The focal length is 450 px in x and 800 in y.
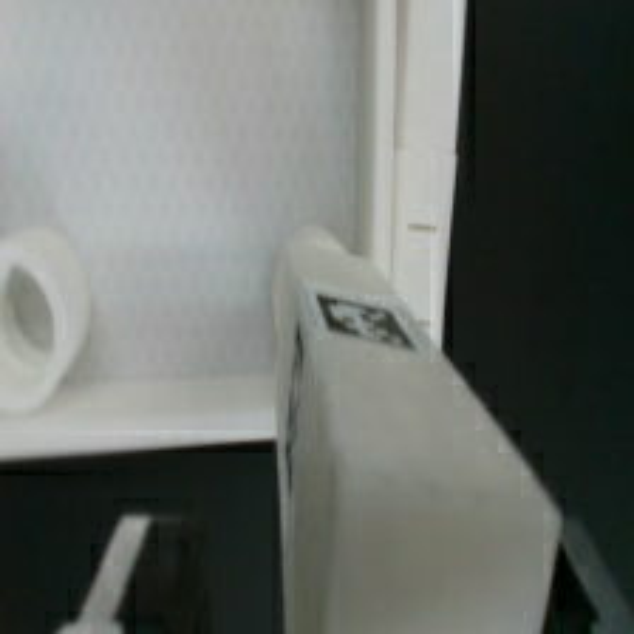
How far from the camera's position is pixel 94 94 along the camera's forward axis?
0.166 metres

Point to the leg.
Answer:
(383,425)

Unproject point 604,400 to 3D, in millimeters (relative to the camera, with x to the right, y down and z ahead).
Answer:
(140, 25, 221)

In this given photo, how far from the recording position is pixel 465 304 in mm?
202

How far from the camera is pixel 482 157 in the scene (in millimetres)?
195

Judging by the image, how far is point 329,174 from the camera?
0.183 metres

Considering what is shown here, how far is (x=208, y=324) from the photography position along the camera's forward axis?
18.3 centimetres

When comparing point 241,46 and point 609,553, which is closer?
point 241,46

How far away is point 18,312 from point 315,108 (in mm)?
122

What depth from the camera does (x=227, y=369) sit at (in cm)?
18.7

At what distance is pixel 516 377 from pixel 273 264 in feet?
0.390

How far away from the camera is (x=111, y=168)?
0.557 feet

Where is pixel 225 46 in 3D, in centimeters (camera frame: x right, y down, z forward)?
(-3.7, -5.7, 17.1)

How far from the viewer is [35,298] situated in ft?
0.560

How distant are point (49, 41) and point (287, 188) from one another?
9.0cm

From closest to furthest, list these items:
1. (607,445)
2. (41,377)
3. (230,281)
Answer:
(41,377), (230,281), (607,445)

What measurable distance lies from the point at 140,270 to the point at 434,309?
4.51 inches

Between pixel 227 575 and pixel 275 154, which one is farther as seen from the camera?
pixel 227 575
